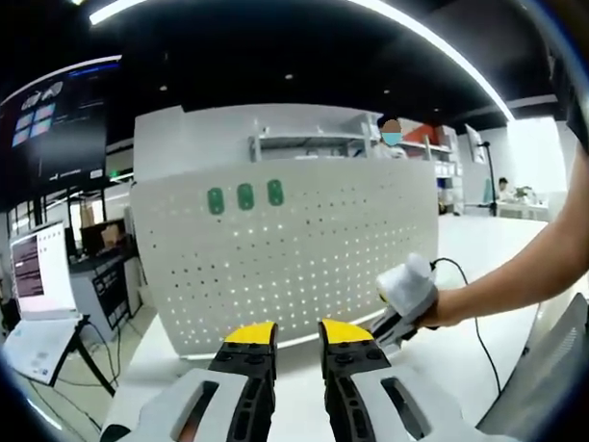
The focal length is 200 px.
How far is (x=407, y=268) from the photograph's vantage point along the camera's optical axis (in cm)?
22.5

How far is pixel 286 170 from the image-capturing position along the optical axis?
353 millimetres

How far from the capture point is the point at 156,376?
0.252 meters

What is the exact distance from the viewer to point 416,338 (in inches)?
12.42

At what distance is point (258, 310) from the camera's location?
358 millimetres

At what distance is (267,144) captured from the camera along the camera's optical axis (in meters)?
2.473

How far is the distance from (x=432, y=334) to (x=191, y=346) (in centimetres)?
50.7

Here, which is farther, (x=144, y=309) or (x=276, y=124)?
(x=276, y=124)

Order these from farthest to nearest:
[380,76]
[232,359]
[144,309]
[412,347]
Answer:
[380,76]
[144,309]
[412,347]
[232,359]

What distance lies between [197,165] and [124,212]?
3.948 feet

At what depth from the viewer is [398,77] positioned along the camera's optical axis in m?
2.132

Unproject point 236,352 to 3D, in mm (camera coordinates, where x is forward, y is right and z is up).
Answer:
(70, -24, -55)

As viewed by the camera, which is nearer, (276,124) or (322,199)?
(322,199)

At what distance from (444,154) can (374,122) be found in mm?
2311

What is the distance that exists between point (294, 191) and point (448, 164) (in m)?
4.434

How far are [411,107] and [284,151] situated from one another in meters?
2.608

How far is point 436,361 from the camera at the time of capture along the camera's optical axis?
0.232m

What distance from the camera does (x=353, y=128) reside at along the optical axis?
2872mm

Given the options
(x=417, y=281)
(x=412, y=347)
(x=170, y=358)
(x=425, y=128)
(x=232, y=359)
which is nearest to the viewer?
(x=232, y=359)

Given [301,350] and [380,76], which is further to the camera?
[380,76]

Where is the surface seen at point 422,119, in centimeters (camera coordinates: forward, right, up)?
(341.6, 279.7, 222.8)

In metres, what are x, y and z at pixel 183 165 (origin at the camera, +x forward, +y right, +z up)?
(2.397, -1.497, 0.761)

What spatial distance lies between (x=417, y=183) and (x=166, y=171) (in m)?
2.796
